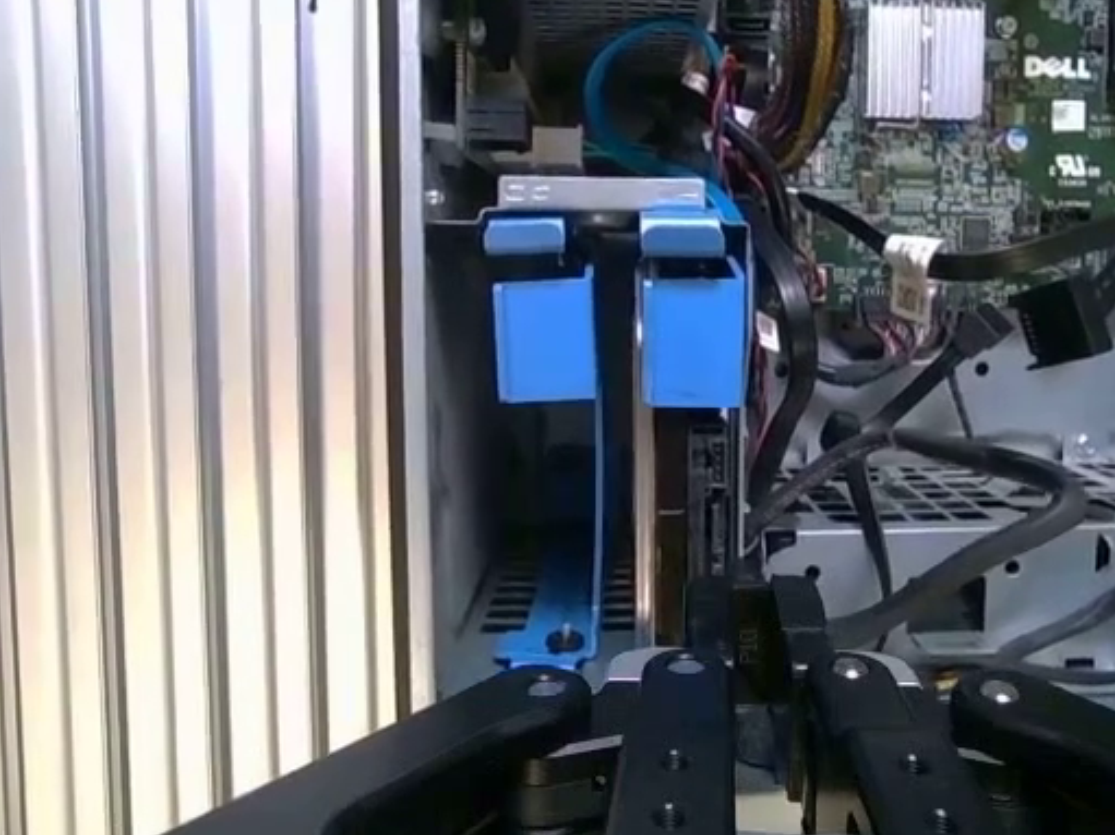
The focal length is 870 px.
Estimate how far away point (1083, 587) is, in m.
0.257
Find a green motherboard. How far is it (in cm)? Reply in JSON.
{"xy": [1068, 147], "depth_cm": 32.7}
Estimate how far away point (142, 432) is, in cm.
32.9
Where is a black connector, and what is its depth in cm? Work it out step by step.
Position in the image: (1059, 315)
Endpoints: (1049, 282), (1075, 361)
Apparent size = sqrt((1075 - 1049)**2 + (361 - 282)**2) = 83 px
Real size ~ 1.4 cm
Distance = focal length * real size / apparent size = 870 * 1.4 / 83 = 14.7 cm
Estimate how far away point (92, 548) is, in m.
0.331
